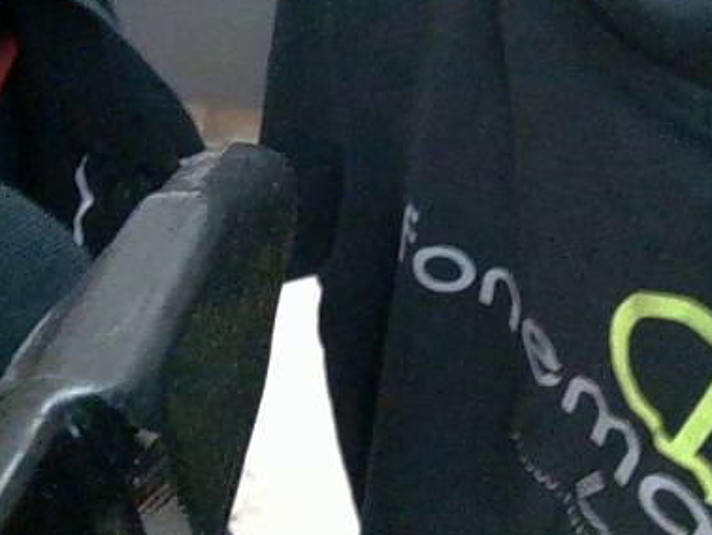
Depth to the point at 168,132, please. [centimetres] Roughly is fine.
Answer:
Somewhere near 35 centimetres.
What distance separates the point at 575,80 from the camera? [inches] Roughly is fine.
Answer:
8 inches.
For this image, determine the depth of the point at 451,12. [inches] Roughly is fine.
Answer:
It's roughly 10 inches from the lens.
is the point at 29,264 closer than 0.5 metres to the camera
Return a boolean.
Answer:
true
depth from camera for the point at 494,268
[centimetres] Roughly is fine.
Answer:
I'd say 31 centimetres.
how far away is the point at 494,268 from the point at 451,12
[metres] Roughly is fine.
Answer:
Somewhere around 0.11 metres.
